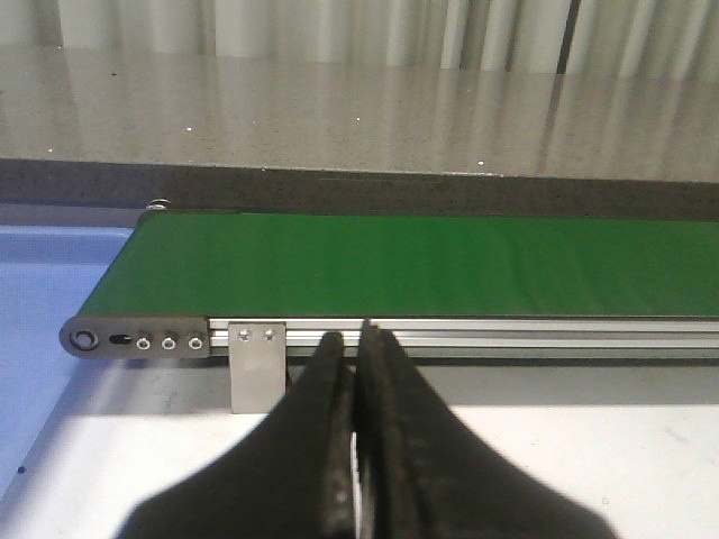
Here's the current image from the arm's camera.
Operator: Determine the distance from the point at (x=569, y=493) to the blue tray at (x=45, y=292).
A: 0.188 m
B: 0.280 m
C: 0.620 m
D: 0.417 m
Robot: D
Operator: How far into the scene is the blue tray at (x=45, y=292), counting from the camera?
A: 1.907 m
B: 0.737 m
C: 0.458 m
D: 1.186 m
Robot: C
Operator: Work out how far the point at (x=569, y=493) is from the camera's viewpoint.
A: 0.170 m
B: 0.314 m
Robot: B
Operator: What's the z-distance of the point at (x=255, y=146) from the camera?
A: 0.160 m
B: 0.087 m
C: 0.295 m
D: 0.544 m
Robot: D
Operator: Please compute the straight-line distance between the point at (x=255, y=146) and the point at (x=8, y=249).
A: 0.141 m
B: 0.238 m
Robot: B
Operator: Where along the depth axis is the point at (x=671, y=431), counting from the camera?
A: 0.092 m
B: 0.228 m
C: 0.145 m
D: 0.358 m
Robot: D
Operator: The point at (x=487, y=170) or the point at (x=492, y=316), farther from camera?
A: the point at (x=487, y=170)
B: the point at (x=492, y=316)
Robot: A
